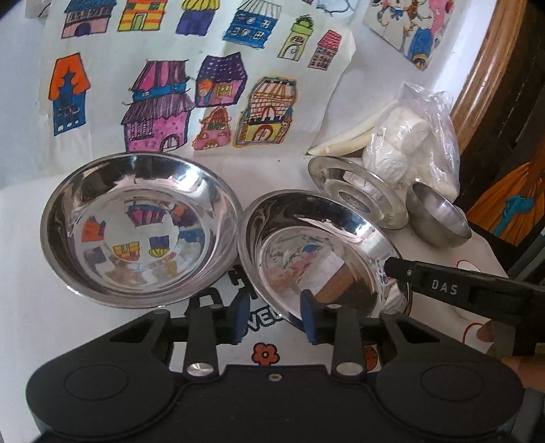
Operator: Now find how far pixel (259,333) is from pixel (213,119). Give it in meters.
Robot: 0.235 metres.
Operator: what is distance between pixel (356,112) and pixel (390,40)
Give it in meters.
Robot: 0.153 metres.
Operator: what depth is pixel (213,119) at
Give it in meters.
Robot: 0.270 metres.
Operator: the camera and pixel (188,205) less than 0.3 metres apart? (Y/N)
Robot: Y.
